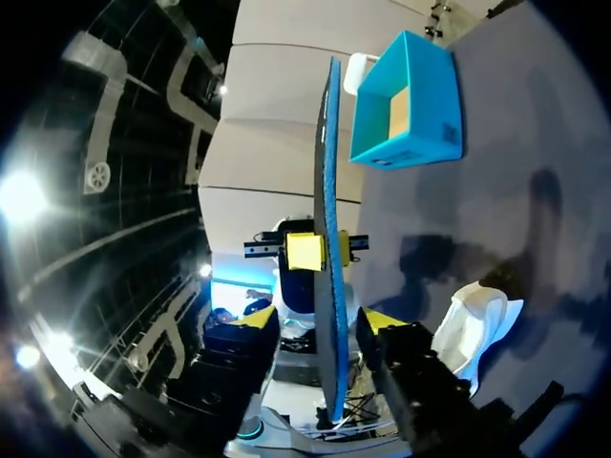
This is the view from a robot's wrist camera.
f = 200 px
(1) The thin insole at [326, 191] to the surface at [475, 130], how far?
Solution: 0.387 meters
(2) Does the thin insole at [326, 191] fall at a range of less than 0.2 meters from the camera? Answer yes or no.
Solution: Yes
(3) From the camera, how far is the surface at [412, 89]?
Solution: 0.265 meters
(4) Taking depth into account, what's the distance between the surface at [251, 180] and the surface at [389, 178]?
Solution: 1.214 meters
